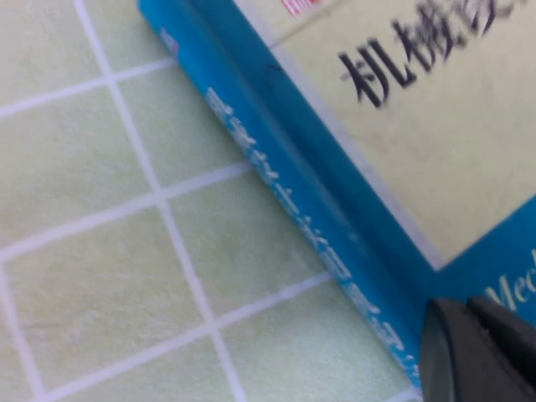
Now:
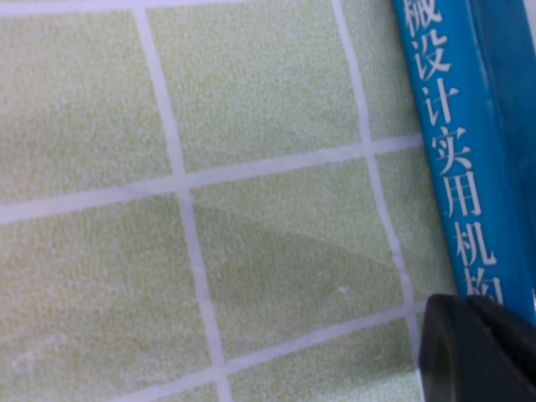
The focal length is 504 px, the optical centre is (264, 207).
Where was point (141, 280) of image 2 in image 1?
[142, 269]
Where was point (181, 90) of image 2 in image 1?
[151, 133]
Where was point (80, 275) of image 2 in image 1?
[100, 270]
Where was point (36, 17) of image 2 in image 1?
[47, 107]
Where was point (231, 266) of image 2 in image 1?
[206, 250]
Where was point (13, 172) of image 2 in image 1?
[47, 210]
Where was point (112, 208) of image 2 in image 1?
[115, 222]
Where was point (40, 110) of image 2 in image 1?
[58, 166]
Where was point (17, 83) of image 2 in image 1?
[41, 152]
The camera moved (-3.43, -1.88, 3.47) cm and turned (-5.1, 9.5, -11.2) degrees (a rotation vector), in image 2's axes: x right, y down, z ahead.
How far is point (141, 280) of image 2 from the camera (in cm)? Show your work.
Same point in image 1: (142, 269)
Lens distortion: small
Corrected for the turn = (142, 269) rotated by (5.1, -9.5, 11.2) degrees = (44, 192)
Shift in x = 44 - 141 = -97 px
Pixels from centre = 44 - 264 = -220 px
Depth = (focal length · move right - pixels from centre · move ahead) / shift = (504 · (-3.43) - (-220) · 3.47) / (-97) = (-1728.72 - (-763.4)) / (-97) = -965.32 / (-97) = 10.0 cm
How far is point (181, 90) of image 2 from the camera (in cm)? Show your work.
Same point in image 1: (151, 133)
Lens distortion: small
Corrected for the turn = (151, 133) rotated by (5.1, -9.5, 11.2) degrees = (79, 51)
Shift in x = 79 - 181 = -102 px
Pixels from centre = 79 - 264 = -185 px
Depth = (focal length · move right - pixels from centre · move ahead) / shift = (504 · (-3.43) - (-185) · 3.47) / (-102) = (-1728.72 - (-641.95)) / (-102) = -1086.77 / (-102) = 10.7 cm
